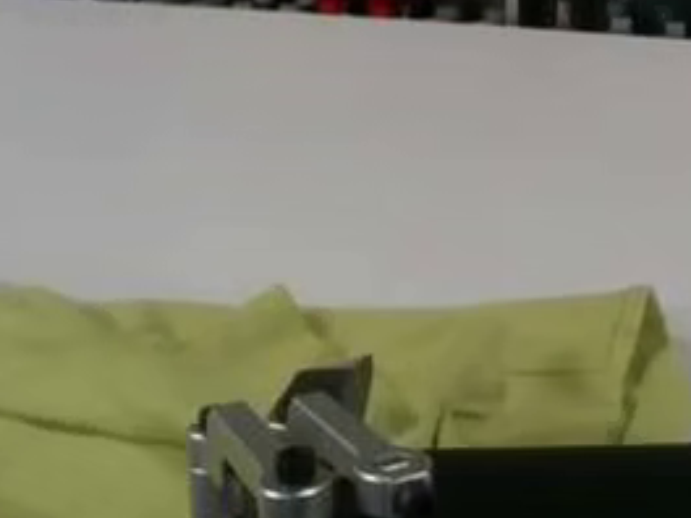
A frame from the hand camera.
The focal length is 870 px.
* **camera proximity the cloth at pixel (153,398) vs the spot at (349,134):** cloth at pixel (153,398)
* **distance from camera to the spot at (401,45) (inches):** 23.6
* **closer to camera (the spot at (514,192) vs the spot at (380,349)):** spot at (380,349)
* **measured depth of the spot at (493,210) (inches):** 16.9
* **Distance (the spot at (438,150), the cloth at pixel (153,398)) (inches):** 8.6
